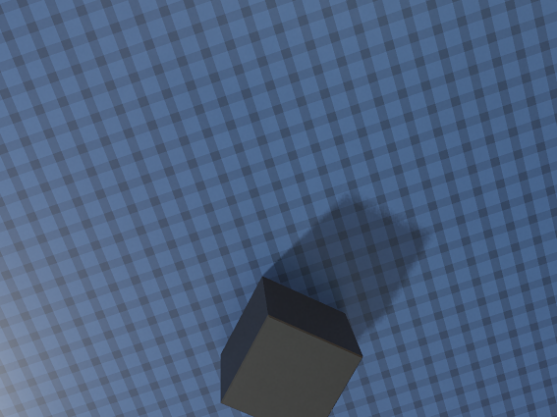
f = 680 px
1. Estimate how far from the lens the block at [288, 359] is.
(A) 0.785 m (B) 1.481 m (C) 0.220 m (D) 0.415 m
C
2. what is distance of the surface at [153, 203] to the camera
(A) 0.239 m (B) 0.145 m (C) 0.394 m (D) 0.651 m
A
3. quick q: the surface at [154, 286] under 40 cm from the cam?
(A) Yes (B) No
A
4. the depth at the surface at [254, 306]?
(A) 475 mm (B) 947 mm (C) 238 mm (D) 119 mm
C
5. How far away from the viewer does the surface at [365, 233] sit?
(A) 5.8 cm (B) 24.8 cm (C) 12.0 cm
B
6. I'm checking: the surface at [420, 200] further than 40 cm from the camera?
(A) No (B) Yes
A
